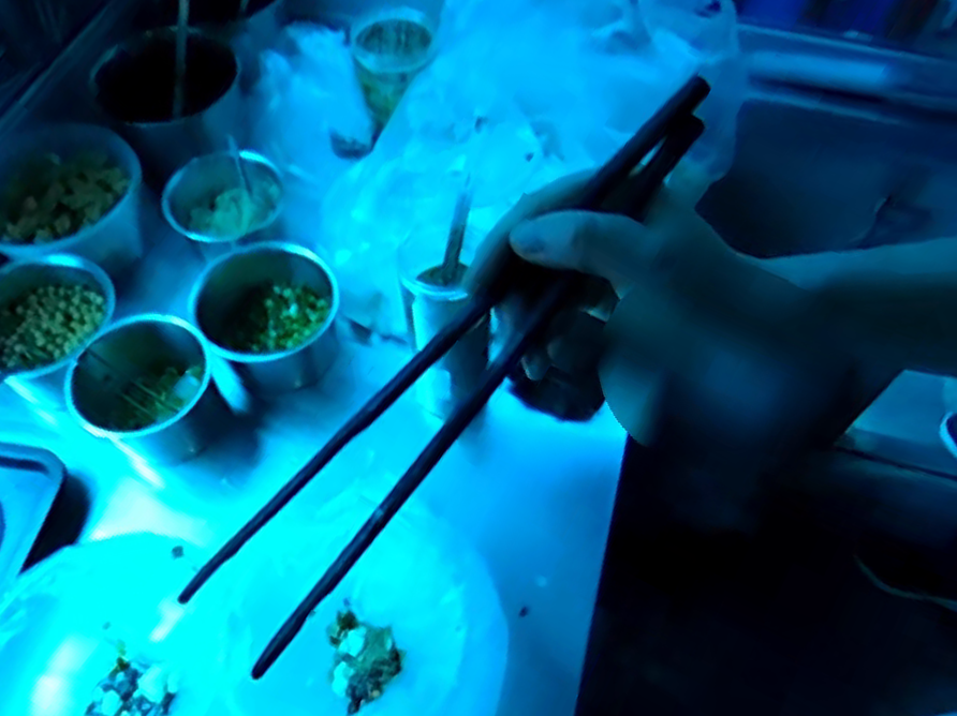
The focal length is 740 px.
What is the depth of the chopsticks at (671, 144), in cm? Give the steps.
Opposite edges: (699, 80), (179, 603)
Physical size ≈ 28.7 cm
Size in the image = √((699 - 179)² + (603 - 80)²) = 738 px
Distance = focal length × physical size / size in the image = 740 × 28.7 / 738 = 28.8 cm
